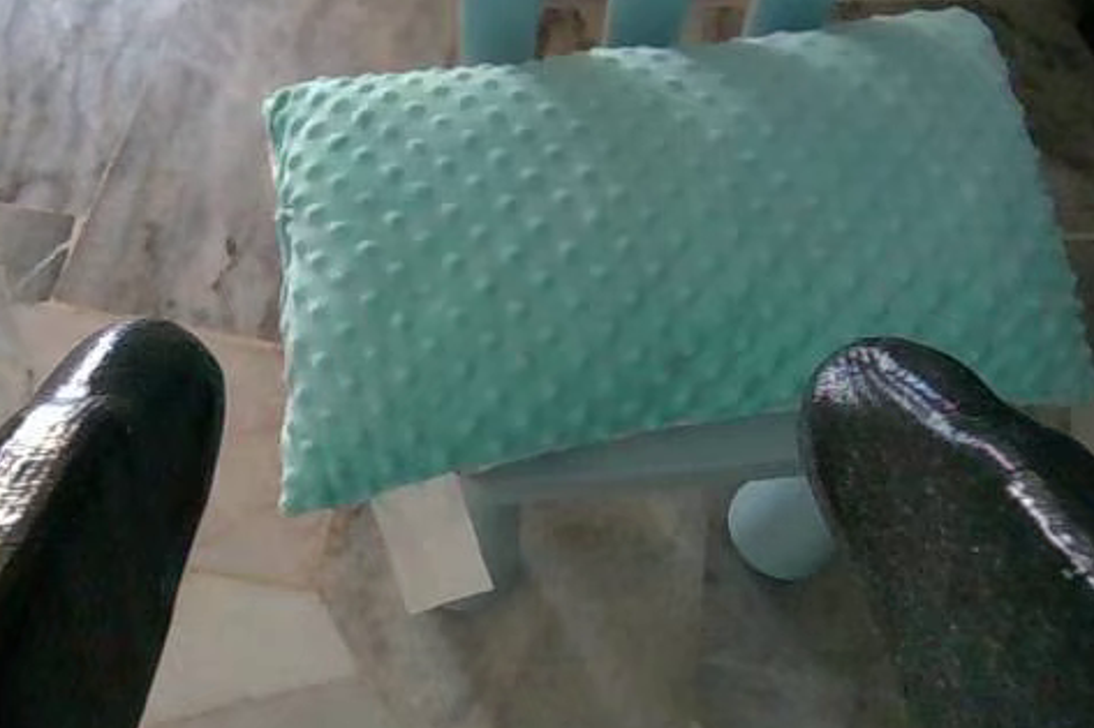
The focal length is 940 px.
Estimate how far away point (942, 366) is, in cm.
8.8
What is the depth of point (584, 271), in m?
0.463
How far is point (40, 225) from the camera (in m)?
0.924
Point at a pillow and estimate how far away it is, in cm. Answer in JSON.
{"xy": [674, 232], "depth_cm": 46.8}
